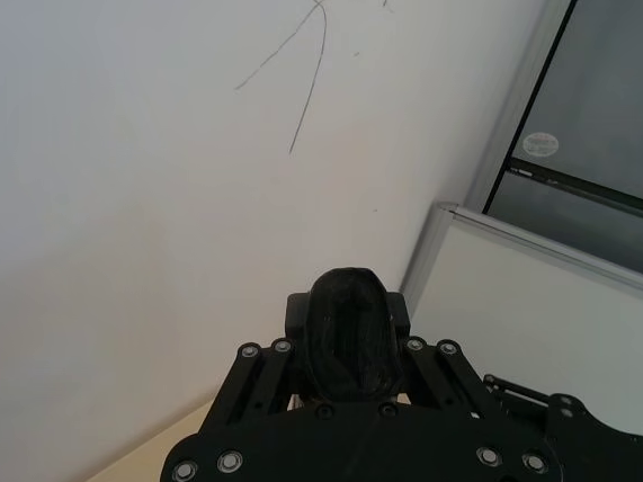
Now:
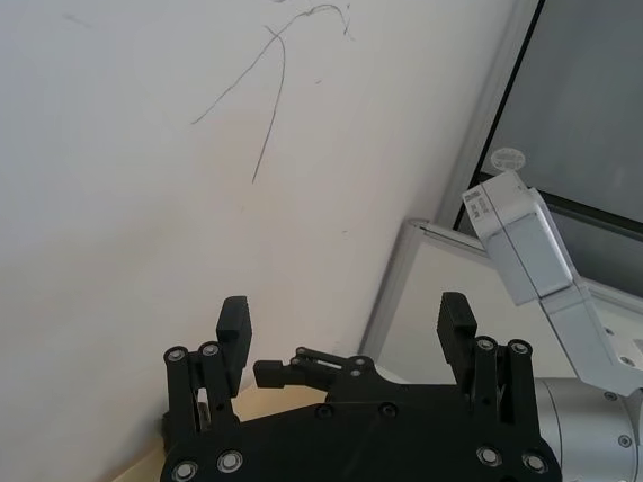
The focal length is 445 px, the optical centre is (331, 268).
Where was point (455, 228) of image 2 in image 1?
[485, 211]
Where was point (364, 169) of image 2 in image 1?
[396, 147]
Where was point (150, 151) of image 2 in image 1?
[195, 115]
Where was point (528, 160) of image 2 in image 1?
[561, 146]
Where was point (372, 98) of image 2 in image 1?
[407, 74]
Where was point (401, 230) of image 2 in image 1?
[430, 212]
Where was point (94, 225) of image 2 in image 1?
[141, 185]
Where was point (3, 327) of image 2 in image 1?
[58, 278]
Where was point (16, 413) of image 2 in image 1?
[66, 364]
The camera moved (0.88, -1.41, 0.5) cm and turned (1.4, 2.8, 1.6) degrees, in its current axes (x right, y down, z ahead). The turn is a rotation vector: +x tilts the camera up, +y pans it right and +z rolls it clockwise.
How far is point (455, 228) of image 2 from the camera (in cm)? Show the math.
Same point in image 1: (485, 211)
Lens distortion: small
With the camera's turn undone = (485, 211) rotated by (-1.4, -2.8, -1.6) degrees = (459, 219)
Shift in y = 219 - 228 = -9 px, too small to triangulate
Depth by eye ~ 94.6 cm
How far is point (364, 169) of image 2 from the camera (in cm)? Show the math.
Same point in image 1: (396, 147)
Lens distortion: small
With the camera's turn undone = (396, 147) rotated by (-1.4, -2.8, -1.6) degrees = (370, 158)
Shift in y = 158 - 169 = -11 px
Pixels from centre = 158 - 268 = -110 px
Depth = (focal length * move down - pixels from centre * move ahead) / shift = (445 * (-1.41) - (-110) * 0.5) / (-11) = (-627.45 - (-55)) / (-11) = -572.45 / (-11) = 52.0 cm
